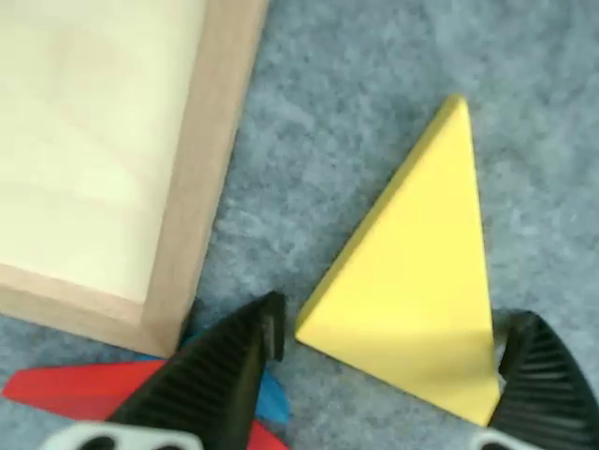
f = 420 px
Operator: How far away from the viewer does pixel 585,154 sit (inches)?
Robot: Maybe 3.7 inches.
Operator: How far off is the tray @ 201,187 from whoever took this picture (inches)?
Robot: Its depth is about 3.6 inches.
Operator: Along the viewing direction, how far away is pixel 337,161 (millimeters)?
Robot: The depth is 98 millimeters.
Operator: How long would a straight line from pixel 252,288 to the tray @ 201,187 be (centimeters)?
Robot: Best guess: 3.4 centimeters.
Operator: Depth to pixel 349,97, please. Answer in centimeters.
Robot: It's roughly 9.2 centimeters from the lens.
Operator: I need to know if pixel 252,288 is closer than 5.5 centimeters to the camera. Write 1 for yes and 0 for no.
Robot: 0
